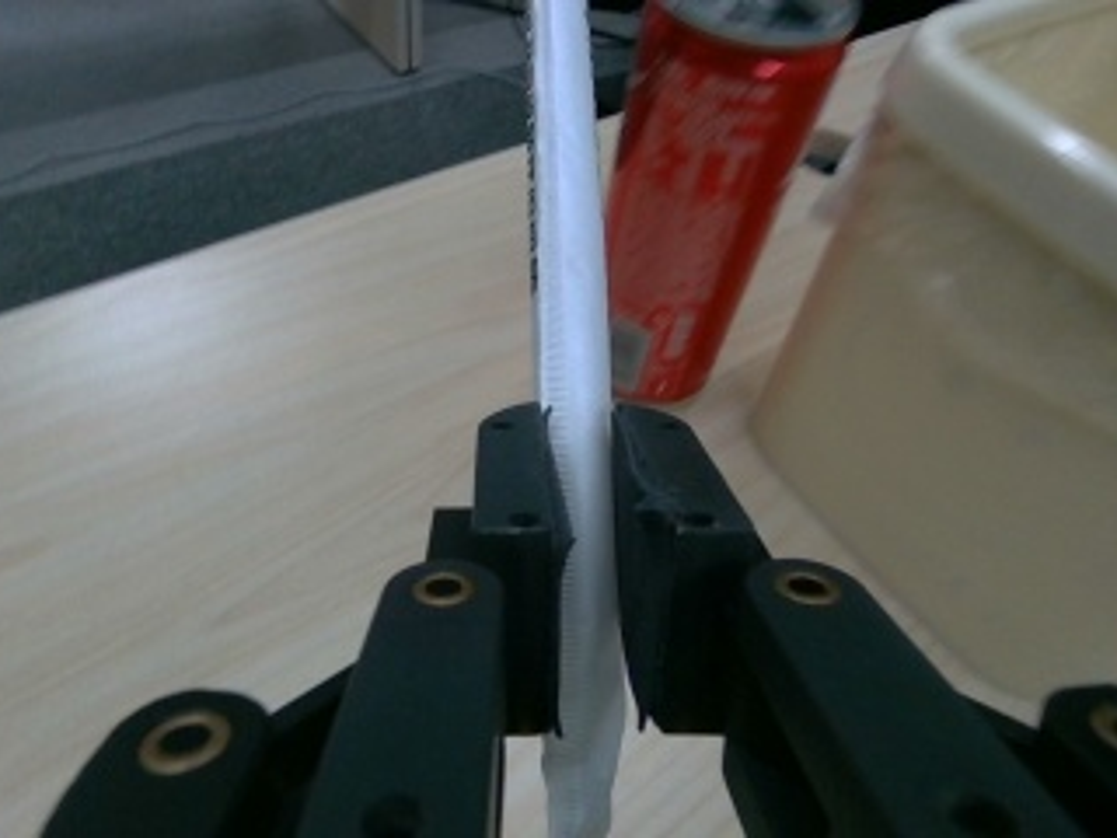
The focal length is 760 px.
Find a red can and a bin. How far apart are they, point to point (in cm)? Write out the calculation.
Red can: at (738, 57), depth ≈ 19.0 cm
Bin: at (1007, 420), depth ≈ 19.4 cm
Gap in the image plane ≈ 11.6 cm
Depth gap = 19.4 − 19.0 = 0.4 cm
Distance = √(gap in the image plane² + depth gap²) = √(11.6² + 0.4²) = 11.6 cm
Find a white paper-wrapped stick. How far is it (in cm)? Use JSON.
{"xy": [577, 762], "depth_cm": 9.0}
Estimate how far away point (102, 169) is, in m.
1.364
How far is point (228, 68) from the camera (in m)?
1.606
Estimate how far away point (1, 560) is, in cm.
24.0
